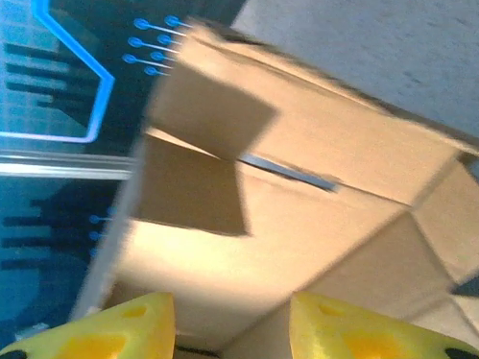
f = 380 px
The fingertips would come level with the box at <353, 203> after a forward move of 0.118 m.
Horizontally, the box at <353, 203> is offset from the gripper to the right.
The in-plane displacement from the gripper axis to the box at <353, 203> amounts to 0.072 m to the right and 0.040 m down.
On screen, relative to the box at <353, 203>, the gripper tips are lower.
